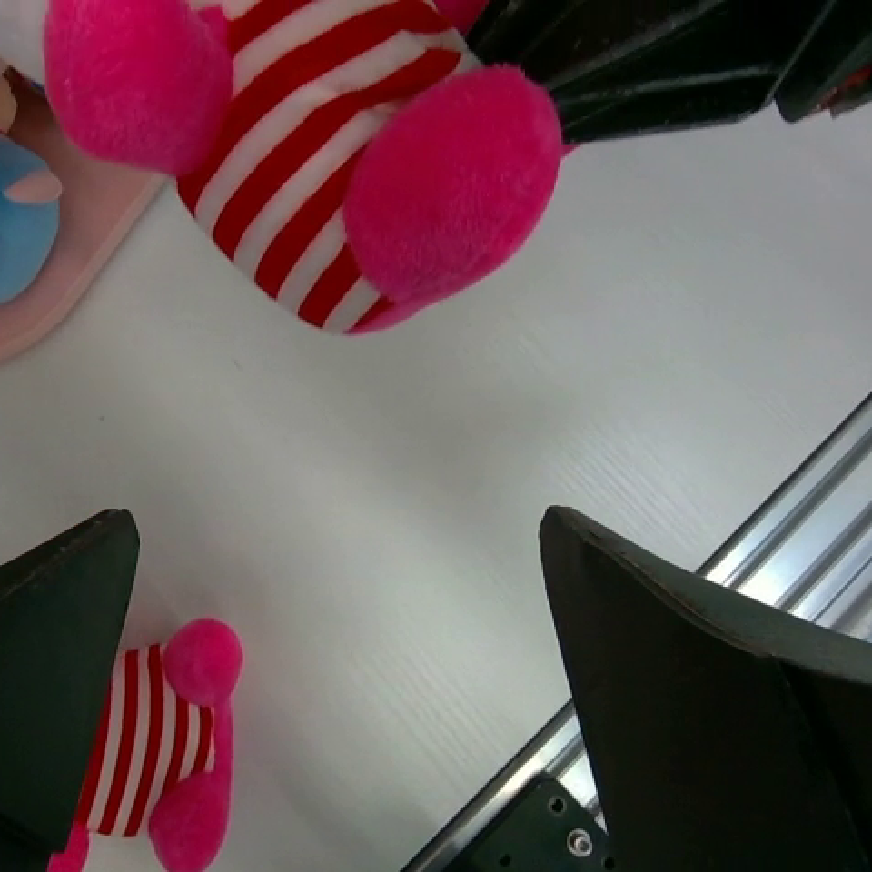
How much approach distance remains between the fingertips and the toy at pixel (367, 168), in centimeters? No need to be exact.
4

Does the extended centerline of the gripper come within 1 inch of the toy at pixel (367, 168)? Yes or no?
no

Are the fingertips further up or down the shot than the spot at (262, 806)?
up

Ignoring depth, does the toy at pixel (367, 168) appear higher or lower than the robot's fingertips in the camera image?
higher

